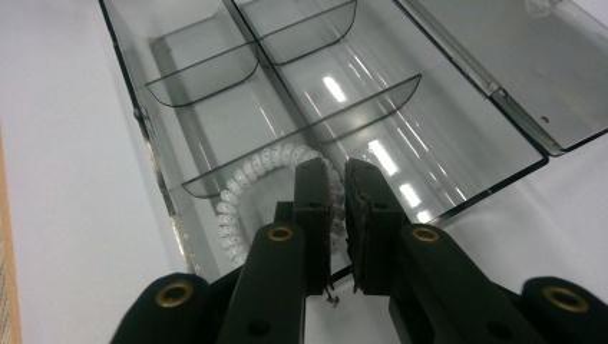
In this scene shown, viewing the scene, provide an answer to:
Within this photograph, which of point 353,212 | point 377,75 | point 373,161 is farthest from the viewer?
point 377,75

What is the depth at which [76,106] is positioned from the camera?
18.0 centimetres

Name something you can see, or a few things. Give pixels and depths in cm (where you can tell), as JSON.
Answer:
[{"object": "ring", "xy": [244, 185]}, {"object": "box", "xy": [215, 79], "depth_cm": 16.9}]

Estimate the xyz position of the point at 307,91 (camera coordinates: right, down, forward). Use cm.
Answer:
(0.2, -4.5, 17.4)

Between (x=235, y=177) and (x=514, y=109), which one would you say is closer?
(x=235, y=177)

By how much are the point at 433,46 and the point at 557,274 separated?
13.3cm

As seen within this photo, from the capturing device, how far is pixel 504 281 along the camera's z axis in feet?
0.430

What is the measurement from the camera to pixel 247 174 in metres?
0.127

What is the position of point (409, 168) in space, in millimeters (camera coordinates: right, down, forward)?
(52, -2, 153)

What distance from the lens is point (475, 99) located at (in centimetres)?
16.8

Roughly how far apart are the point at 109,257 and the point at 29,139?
0.090m

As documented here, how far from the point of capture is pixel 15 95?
186mm

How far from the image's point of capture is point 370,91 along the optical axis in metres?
0.172

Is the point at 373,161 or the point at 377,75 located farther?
the point at 377,75

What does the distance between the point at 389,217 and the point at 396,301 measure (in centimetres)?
2.0

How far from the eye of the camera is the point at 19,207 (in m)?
0.157

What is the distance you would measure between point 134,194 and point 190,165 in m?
0.031

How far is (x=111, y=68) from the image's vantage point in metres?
0.191
